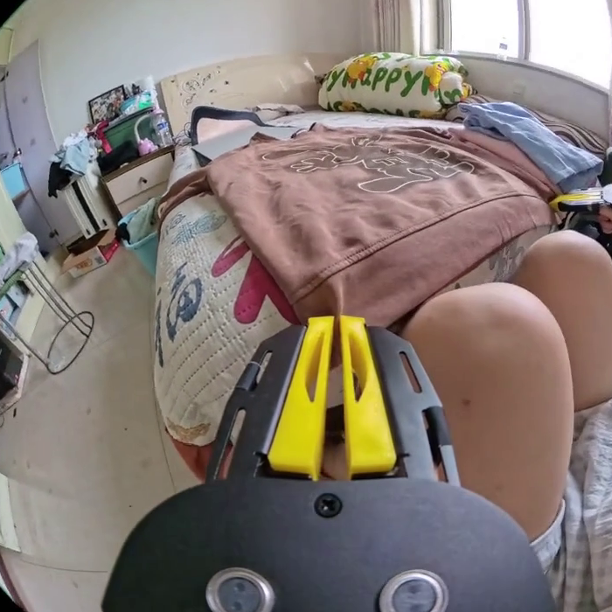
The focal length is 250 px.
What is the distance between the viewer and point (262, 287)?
8.70 inches

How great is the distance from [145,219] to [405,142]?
1150 millimetres

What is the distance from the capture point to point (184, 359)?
214mm

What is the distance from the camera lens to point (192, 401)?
216mm

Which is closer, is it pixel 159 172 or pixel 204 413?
pixel 204 413

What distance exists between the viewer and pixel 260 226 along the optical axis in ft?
0.907

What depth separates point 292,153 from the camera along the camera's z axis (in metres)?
0.565

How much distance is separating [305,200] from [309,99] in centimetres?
260.1

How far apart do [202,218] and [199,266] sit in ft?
0.536

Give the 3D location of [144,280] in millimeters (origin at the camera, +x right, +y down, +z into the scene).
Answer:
(-965, -156, 1300)

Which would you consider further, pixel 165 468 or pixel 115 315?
pixel 115 315

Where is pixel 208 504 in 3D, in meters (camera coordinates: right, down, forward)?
(-0.025, 0.047, 0.045)

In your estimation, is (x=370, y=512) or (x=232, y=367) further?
(x=232, y=367)

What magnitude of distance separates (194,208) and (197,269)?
25.4cm

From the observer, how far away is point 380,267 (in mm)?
221

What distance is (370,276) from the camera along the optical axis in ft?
0.711

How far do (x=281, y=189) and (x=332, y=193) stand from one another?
8.2 centimetres

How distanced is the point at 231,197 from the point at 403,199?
0.834ft

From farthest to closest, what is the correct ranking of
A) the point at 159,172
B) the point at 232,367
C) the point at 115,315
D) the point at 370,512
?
1. the point at 159,172
2. the point at 115,315
3. the point at 232,367
4. the point at 370,512

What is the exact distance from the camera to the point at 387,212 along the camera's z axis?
26.5cm

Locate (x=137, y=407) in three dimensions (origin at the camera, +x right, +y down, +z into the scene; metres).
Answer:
(-0.631, 0.363, 0.748)

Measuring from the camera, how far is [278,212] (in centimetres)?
29.7

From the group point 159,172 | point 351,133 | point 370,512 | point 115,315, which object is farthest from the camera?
point 159,172
